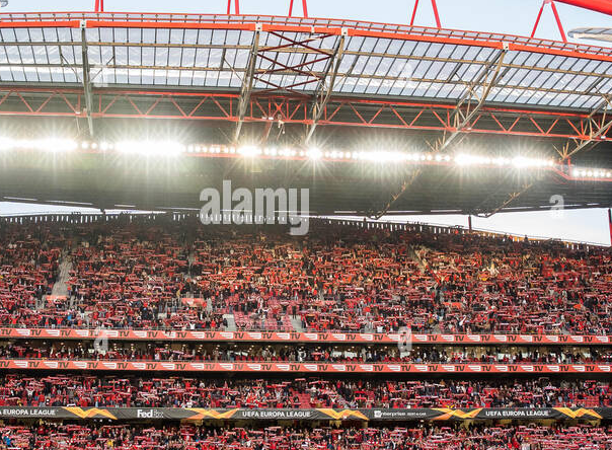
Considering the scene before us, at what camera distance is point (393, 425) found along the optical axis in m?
43.8

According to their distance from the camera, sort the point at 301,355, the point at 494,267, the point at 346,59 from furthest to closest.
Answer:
the point at 494,267, the point at 301,355, the point at 346,59

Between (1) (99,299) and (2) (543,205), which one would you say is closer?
(1) (99,299)

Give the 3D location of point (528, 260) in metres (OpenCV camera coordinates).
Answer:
(15.05, 2.49, 53.62)

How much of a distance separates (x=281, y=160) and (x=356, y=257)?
41.0ft

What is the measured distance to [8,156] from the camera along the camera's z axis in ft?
139

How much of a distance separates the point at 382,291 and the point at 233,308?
9826 millimetres

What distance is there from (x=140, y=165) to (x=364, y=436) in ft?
65.9

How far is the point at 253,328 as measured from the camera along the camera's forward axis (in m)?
44.0

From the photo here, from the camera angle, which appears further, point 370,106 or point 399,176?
point 399,176

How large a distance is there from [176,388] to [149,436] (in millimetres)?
3566

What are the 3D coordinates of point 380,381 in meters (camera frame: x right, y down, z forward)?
(4.33, 9.21, 45.41)

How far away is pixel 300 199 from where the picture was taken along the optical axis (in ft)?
168

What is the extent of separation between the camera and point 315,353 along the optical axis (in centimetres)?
4556

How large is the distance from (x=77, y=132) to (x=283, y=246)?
1667cm

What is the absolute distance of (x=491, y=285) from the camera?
5103 cm

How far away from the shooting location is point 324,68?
35.4 metres

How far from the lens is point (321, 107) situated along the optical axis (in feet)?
121

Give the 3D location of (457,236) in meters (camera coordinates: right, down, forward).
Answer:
(10.62, 0.86, 55.36)

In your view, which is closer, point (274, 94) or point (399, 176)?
point (274, 94)

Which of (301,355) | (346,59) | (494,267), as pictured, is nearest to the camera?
(346,59)

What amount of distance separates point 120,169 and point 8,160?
6.37 metres

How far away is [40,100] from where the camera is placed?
126 ft
